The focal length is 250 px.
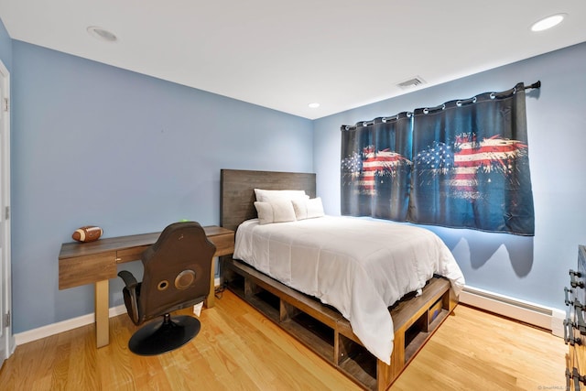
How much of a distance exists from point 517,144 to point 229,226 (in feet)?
10.3

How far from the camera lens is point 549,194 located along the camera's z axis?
2.19m

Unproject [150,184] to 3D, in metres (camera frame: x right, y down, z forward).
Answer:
(-1.51, -0.12, 2.61)

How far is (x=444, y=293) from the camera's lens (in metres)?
2.39

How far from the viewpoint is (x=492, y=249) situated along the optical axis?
2.52m

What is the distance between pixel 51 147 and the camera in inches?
82.4

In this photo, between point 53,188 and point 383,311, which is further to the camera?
point 53,188

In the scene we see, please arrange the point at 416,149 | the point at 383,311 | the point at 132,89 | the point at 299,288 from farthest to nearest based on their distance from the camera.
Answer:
1. the point at 416,149
2. the point at 132,89
3. the point at 299,288
4. the point at 383,311

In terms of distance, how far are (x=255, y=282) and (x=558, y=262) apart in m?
2.78

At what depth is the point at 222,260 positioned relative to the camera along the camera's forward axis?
3146 millimetres

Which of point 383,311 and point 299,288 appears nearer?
point 383,311

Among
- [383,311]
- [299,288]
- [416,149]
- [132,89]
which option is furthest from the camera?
[416,149]

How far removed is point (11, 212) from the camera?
6.33 feet

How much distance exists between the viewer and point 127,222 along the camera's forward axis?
247 centimetres

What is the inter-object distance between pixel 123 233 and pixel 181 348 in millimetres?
1262

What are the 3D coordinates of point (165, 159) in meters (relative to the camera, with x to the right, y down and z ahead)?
(-1.41, -0.39, 2.70)

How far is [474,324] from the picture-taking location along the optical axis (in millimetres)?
2291

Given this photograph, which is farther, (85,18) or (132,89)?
(132,89)

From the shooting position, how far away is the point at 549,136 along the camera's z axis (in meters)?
2.19

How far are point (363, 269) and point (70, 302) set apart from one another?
2576 mm

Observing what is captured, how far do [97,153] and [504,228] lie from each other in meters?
3.92

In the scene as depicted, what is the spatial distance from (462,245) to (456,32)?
6.86 feet

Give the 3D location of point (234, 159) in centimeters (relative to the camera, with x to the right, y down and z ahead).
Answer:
(-78, -48, 329)
